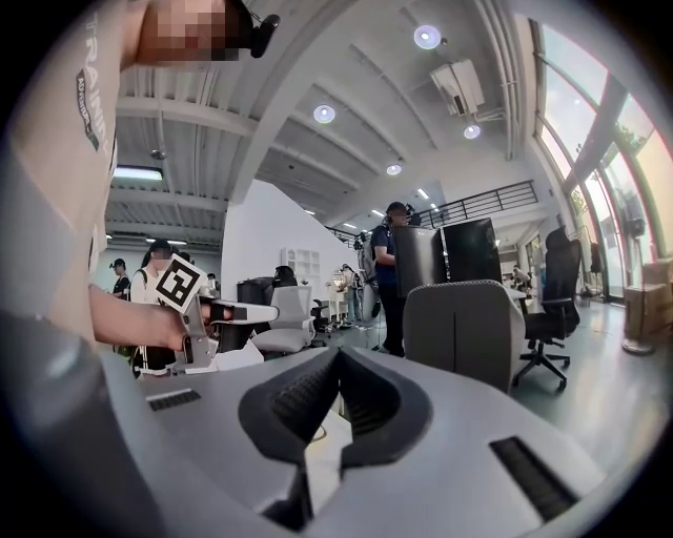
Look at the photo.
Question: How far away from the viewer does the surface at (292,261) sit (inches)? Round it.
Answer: 146 inches

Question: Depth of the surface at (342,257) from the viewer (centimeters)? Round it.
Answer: 509 centimeters

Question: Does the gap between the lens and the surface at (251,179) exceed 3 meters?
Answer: no

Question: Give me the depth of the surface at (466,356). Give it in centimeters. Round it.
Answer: 39 centimeters

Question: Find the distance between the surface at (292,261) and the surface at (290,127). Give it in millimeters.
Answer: 4407 millimeters

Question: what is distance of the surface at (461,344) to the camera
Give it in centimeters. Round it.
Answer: 40 centimeters

